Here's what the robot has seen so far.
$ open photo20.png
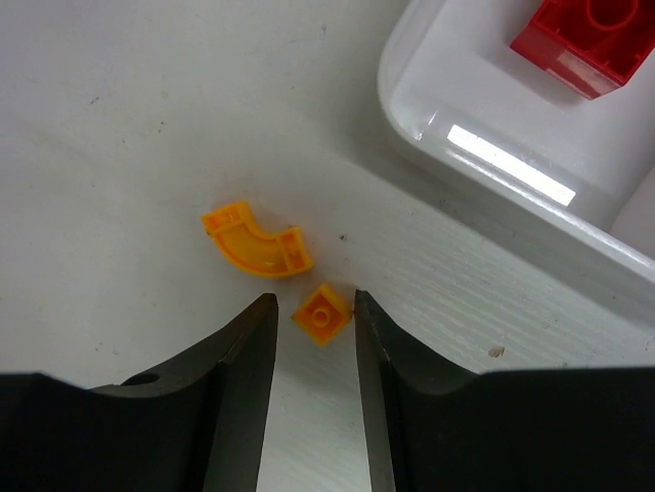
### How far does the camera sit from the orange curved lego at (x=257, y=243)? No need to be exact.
about 6 in

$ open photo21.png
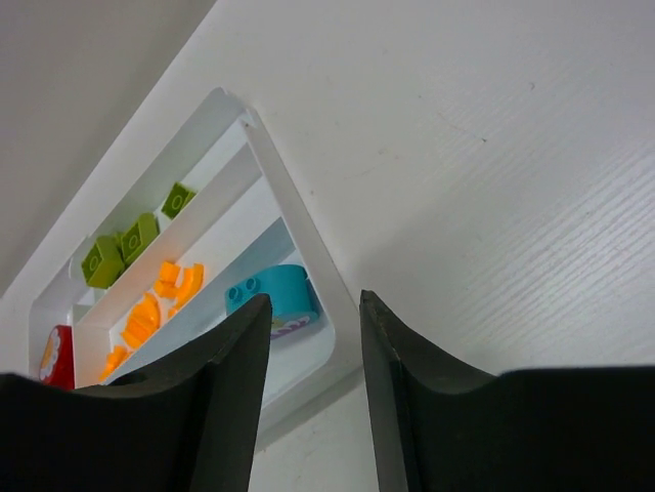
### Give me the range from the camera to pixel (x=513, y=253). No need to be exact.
about 8 in

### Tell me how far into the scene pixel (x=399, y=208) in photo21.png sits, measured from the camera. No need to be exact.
about 10 in

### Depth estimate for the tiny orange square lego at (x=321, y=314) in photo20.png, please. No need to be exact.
about 6 in

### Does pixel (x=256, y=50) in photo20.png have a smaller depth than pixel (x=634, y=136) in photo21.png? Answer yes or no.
yes

